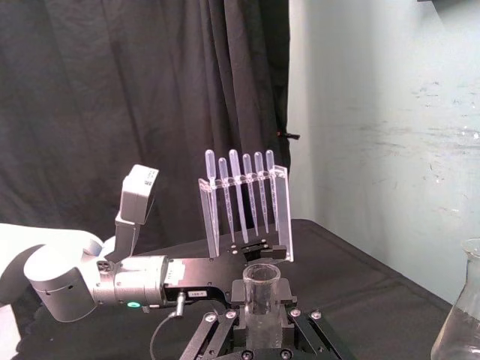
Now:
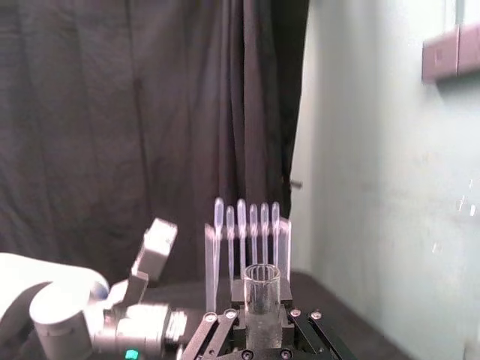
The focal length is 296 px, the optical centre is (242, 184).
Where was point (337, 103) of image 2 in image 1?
[328, 44]
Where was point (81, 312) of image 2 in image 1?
[75, 268]
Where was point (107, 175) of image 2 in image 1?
[100, 148]
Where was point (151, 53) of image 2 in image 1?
[125, 11]
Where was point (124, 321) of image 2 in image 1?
[121, 274]
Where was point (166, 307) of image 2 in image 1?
[162, 258]
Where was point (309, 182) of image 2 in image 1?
[307, 133]
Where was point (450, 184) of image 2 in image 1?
[451, 112]
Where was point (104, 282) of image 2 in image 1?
[98, 240]
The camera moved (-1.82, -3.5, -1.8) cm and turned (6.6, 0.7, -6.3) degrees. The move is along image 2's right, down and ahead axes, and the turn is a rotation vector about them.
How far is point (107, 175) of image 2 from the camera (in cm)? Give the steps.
In image 1: (100, 148)
Lens distortion: small
With the camera's turn undone = (100, 148) rotated by (-6.6, -0.7, 6.3) degrees = (100, 167)
Disparity in y = 167 - 175 = -8 px, too small to triangulate
Depth ≈ 121.2 cm
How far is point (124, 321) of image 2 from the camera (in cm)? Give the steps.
In image 1: (121, 274)
Lens distortion: small
With the camera's turn undone = (121, 274) rotated by (-6.6, -0.7, 6.3) degrees = (100, 298)
Disparity in x = 100 - 124 = -24 px
Pixels from centre = 100 - 242 = -142 px
Depth = (focal length * move right - pixels from centre * move ahead) / disparity = (296 * (-1.82) - (-142) * (-1.8)) / (-24) = (-538.72 - 255.6) / (-24) = -794.32 / (-24) = 33.1 cm
